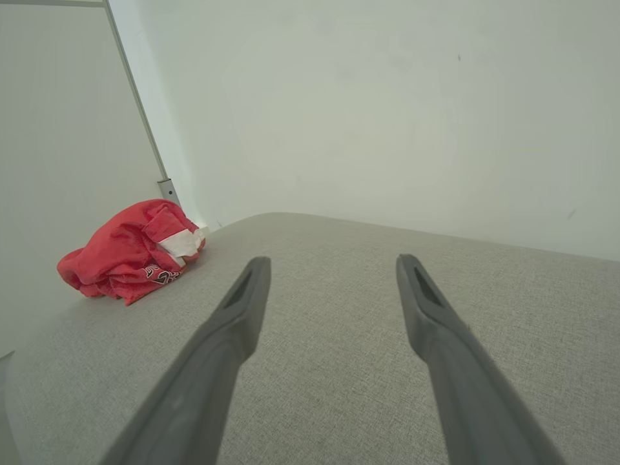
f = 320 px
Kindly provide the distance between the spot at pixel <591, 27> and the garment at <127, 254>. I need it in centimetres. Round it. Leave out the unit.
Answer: 66
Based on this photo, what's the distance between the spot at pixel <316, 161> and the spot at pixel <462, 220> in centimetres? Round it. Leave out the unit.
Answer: 37
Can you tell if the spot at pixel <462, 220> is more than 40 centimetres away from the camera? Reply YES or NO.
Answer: YES.
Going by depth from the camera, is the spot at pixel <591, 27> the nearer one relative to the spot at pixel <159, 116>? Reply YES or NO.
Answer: YES.
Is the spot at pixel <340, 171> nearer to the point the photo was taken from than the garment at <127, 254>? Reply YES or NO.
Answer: NO.
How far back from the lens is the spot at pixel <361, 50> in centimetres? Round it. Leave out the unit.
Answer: 60
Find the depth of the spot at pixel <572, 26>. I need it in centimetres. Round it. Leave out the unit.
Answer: 38
